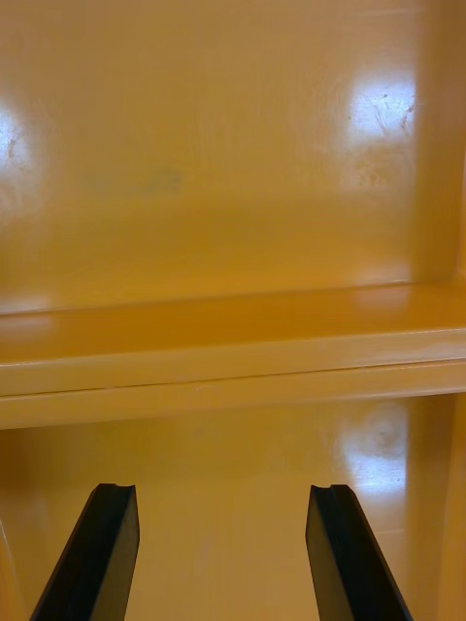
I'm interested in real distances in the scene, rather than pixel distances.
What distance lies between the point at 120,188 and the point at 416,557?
0.32 m

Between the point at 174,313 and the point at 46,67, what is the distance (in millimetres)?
135

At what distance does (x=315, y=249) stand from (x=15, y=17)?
18.4cm

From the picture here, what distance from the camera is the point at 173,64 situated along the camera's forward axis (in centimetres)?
18.4

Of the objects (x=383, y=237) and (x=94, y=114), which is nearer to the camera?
(x=94, y=114)

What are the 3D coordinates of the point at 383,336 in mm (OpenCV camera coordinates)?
(66, 11, 159)

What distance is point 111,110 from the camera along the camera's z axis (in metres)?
0.19

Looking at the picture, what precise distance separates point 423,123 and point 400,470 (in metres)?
0.21

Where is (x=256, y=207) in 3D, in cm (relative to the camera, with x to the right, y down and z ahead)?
(1.7, -5.5, 20.4)

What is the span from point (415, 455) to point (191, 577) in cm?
17.8

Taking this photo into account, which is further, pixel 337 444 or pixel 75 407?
pixel 337 444

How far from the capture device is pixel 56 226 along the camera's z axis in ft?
0.67

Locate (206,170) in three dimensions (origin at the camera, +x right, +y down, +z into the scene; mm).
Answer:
(-10, -73, 198)

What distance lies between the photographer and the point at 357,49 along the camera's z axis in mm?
185

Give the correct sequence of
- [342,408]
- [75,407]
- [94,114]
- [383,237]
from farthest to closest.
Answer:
[342,408]
[383,237]
[94,114]
[75,407]

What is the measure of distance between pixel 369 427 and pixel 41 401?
192mm

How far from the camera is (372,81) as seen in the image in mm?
189

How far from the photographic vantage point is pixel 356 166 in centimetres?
20.0

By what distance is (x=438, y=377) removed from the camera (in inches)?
6.39

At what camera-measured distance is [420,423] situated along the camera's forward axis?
9.61 inches

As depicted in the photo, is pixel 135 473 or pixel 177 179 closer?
pixel 177 179

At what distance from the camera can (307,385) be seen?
0.16 meters

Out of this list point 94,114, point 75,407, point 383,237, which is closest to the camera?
point 75,407
